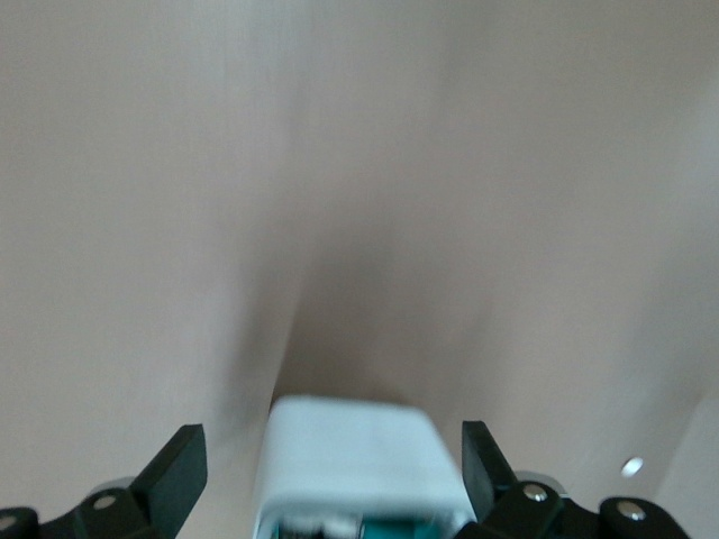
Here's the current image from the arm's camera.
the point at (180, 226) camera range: 12in
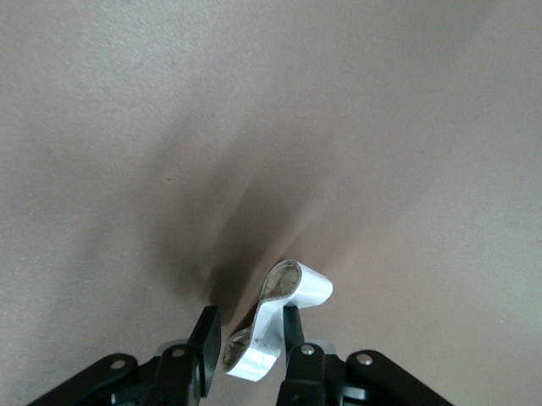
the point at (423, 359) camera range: 8in
